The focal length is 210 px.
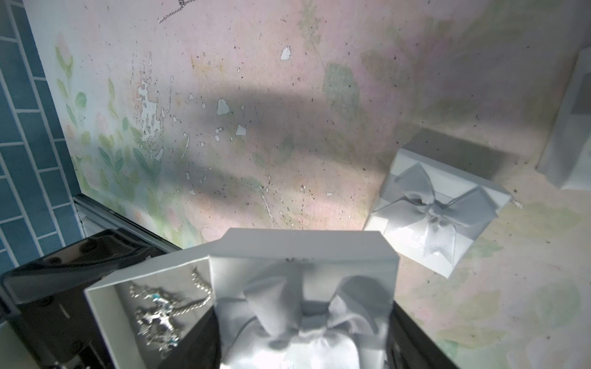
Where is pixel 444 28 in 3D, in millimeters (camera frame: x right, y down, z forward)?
(108, -112, 153)

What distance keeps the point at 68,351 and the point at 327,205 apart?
23.3cm

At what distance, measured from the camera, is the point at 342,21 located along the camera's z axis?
180mm

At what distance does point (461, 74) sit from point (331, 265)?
0.570 feet

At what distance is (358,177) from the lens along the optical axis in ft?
0.689

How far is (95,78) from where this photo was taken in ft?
1.175

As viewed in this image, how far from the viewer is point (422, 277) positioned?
0.691ft

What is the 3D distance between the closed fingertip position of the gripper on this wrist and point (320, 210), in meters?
0.150

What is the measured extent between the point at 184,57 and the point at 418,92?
0.897ft

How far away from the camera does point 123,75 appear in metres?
0.325

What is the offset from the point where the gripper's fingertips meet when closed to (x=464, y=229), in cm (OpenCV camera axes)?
(12.0, -2.5, 5.5)

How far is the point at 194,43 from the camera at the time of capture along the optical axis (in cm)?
25.1

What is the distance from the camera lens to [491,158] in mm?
162

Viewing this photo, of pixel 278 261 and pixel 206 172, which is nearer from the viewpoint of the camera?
pixel 278 261

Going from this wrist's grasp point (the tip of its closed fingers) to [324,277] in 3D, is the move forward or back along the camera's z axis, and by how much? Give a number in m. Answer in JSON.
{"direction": "back", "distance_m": 0.018}

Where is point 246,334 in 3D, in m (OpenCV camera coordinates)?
(-0.020, 0.051, 0.080)

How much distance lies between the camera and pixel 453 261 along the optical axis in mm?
162

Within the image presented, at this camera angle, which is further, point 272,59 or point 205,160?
point 205,160

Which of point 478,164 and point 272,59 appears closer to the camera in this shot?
point 478,164

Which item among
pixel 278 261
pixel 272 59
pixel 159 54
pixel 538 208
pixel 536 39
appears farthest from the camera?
pixel 159 54

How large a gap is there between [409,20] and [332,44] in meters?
0.062

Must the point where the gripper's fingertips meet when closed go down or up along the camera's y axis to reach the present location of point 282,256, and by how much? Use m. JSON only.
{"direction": "up", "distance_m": 0.028}

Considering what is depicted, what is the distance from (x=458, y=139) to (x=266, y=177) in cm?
19.3

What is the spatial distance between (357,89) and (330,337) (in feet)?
0.596

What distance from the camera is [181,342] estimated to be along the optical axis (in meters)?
0.071

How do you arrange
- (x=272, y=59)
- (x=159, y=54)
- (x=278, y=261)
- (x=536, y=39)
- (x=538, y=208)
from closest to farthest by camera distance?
(x=278, y=261) → (x=536, y=39) → (x=538, y=208) → (x=272, y=59) → (x=159, y=54)

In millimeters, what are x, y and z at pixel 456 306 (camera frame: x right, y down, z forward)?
(156, 105, 204)
